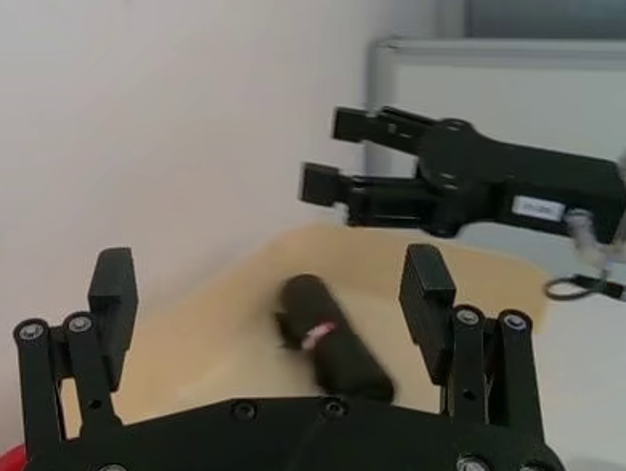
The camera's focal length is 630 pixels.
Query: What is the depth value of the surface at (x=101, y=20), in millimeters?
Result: 437 mm
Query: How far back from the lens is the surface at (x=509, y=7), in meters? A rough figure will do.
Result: 1.03 m
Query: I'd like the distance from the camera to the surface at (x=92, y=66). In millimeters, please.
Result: 443 mm
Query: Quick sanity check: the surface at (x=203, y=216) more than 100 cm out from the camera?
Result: no
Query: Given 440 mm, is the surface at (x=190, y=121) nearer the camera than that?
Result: no
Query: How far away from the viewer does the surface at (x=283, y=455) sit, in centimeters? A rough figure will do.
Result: 12 cm
